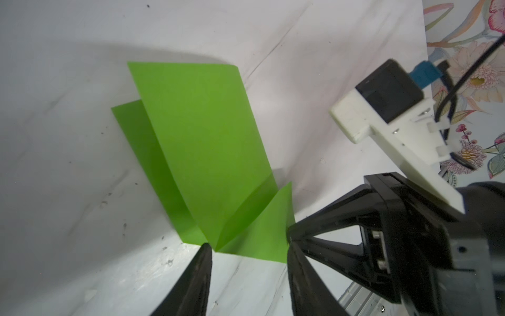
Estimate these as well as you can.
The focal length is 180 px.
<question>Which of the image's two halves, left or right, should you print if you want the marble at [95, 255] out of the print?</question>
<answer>right</answer>
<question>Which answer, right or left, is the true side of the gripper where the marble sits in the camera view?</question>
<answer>left</answer>
